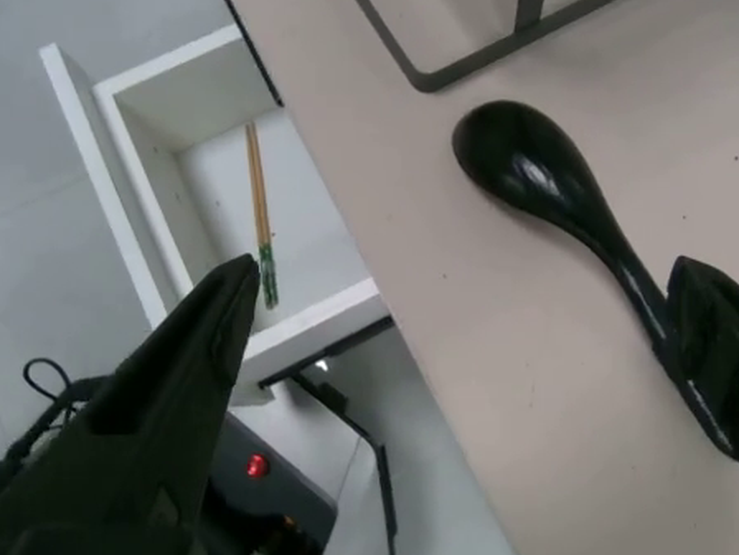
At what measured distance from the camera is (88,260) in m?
1.068

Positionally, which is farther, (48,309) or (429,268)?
(48,309)

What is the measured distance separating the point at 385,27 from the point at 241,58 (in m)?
0.415

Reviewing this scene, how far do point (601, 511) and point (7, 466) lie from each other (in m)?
0.788

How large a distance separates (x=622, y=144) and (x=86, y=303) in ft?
3.469

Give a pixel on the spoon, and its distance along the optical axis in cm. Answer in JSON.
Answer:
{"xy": [566, 185], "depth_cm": 18.2}

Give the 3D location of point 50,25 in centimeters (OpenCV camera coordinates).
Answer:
(-63.9, -50.7, 115.3)

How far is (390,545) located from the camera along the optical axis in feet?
2.288

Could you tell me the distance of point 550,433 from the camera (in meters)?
0.188

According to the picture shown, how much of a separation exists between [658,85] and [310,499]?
2.121 ft

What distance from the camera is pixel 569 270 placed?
0.658 feet

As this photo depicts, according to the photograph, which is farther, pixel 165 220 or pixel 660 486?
pixel 165 220

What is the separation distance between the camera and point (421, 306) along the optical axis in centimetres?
20.3

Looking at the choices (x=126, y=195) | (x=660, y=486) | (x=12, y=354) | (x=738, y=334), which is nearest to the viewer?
(x=738, y=334)

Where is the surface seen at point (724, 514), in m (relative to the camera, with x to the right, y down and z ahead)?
(0.126, 0.085, 0.176)

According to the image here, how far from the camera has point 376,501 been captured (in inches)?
27.47

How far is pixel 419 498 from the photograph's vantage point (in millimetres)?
875

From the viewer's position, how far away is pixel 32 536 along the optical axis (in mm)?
65
